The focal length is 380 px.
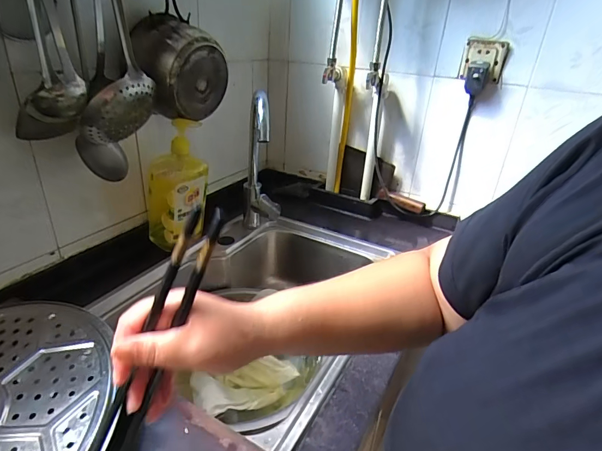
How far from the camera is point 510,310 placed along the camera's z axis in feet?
0.723

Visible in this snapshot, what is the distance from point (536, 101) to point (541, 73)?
0.182 ft

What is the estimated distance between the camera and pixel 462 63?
87.5cm

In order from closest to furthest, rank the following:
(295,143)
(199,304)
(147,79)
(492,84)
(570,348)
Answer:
(570,348) → (199,304) → (147,79) → (492,84) → (295,143)

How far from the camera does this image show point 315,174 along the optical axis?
1162 millimetres

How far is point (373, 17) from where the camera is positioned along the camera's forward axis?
95.3 cm

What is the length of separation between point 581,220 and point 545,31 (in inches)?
30.44

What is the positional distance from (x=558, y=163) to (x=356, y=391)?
417mm

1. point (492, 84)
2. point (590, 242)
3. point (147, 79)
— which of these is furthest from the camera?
point (492, 84)

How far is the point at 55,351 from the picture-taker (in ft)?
1.509

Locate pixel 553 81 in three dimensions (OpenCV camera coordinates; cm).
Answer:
(52.1, -29.8, 79.3)

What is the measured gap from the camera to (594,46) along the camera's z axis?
2.458ft

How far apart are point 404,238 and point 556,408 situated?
0.863 m

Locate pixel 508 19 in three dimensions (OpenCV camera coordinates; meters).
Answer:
(0.431, -0.428, 0.798)

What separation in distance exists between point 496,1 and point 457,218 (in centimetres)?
48.7

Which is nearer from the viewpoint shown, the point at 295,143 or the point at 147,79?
the point at 147,79

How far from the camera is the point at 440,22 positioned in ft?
2.816

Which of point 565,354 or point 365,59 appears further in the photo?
point 365,59

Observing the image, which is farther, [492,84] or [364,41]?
[364,41]

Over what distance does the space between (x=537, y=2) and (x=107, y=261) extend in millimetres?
1013

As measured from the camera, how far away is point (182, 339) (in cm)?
26.2

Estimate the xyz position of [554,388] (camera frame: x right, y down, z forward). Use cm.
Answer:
(11.4, 7.3, 17.3)

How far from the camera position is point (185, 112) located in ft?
2.413
